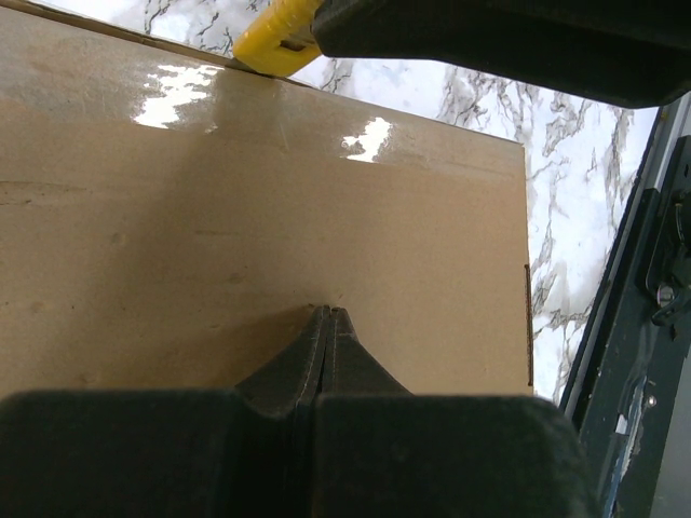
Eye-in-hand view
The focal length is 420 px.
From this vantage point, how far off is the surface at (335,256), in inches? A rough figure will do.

6 in.

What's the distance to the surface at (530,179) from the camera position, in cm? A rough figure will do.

32 cm.

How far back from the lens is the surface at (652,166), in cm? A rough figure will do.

42 cm.

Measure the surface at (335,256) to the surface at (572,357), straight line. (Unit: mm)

263 mm.

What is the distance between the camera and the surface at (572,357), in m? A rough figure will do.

0.33 m.

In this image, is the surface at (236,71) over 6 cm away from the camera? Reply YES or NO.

YES.

